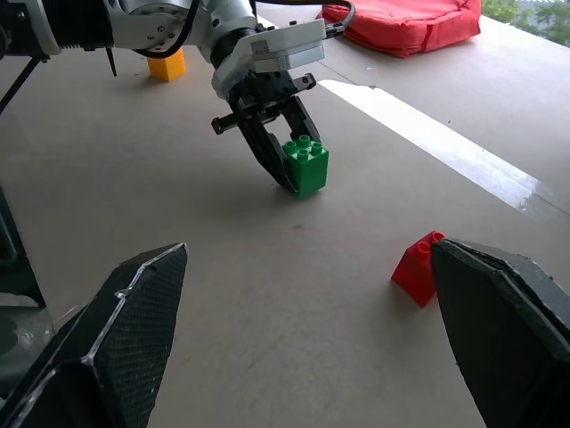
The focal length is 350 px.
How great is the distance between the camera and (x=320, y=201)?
29.5 centimetres

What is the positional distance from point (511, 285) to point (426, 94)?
1.349 ft

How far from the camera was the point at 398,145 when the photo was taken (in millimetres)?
351

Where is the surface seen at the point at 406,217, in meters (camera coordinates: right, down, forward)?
(0.106, 0.001, 0.290)

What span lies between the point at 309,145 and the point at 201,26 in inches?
5.19

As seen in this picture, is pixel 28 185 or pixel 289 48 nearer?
pixel 289 48

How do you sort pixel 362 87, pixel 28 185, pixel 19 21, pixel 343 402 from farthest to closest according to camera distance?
1. pixel 362 87
2. pixel 28 185
3. pixel 19 21
4. pixel 343 402

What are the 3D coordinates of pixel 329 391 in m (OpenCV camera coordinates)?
(0.030, 0.102, 0.200)

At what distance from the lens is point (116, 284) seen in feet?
0.23

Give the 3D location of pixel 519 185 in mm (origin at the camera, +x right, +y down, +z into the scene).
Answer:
(226, -29, 323)

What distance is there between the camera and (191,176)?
307 mm

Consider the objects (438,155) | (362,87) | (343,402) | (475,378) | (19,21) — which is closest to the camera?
(475,378)

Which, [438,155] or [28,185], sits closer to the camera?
[28,185]

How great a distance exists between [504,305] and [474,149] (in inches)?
13.29

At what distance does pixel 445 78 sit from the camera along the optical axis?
449 mm

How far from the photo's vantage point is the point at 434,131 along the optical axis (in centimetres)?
37.0

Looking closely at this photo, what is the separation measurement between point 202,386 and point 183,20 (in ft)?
0.89

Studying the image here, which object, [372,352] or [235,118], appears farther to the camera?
[235,118]

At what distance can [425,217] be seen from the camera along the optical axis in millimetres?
291

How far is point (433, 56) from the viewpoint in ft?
1.61

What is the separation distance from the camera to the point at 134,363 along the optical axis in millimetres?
67

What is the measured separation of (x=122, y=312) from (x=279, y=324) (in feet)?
0.56

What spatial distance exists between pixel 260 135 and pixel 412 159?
0.16 metres
